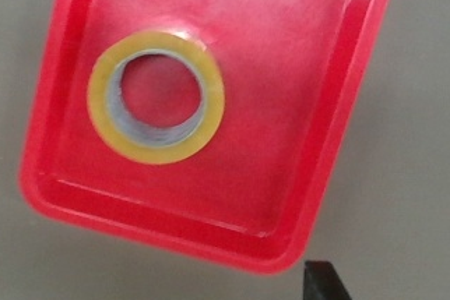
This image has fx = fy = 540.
Q1. Hey, is the hand aimed at the tape at column 148, row 144 to within about 2 inches? Reply YES or NO.
A1. YES

